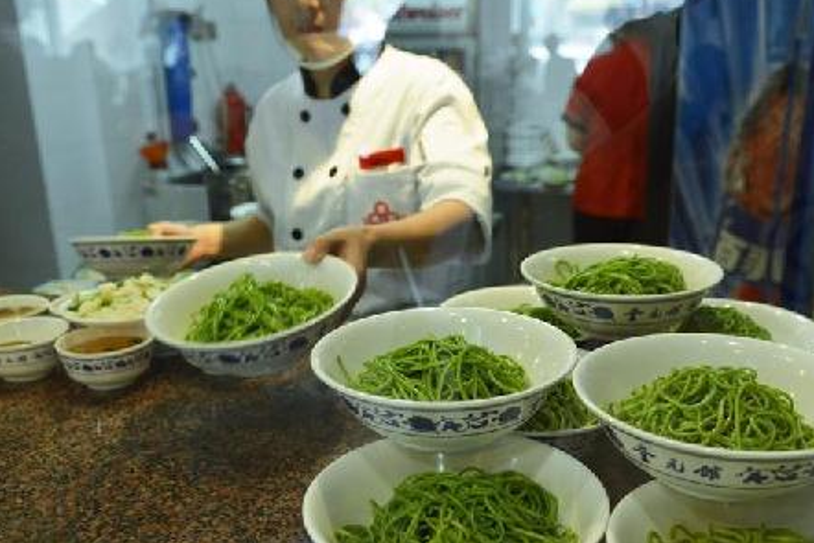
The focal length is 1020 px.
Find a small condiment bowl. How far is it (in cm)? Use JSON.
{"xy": [107, 356], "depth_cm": 96.6}
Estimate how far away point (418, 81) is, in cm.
129.8
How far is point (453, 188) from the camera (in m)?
1.19
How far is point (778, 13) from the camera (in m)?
1.21
